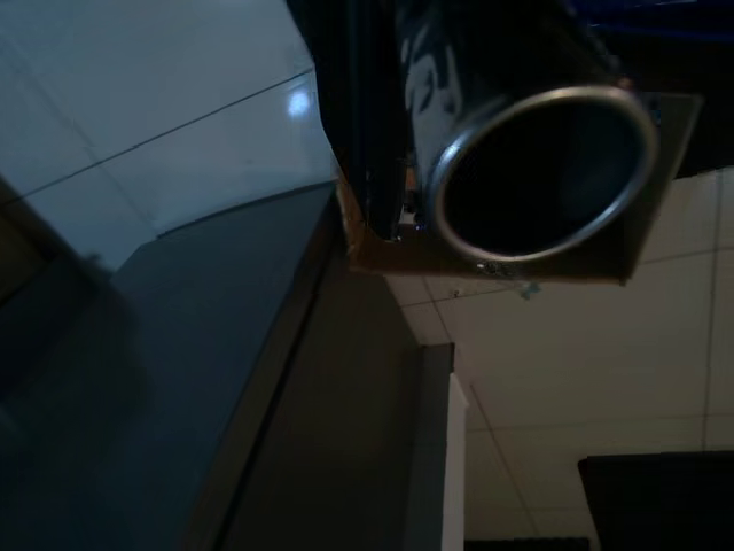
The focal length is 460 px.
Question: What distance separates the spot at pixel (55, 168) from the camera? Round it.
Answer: 88 cm

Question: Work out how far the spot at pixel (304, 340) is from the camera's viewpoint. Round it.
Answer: 62 cm

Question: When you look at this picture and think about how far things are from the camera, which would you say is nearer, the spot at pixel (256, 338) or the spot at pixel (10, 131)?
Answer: The spot at pixel (256, 338)

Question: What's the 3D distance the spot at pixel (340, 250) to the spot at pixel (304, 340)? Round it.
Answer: 19 cm

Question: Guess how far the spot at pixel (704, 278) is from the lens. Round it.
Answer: 83 cm

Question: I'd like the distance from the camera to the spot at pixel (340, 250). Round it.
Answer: 75 cm

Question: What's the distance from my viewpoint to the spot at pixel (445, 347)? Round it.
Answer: 106 cm

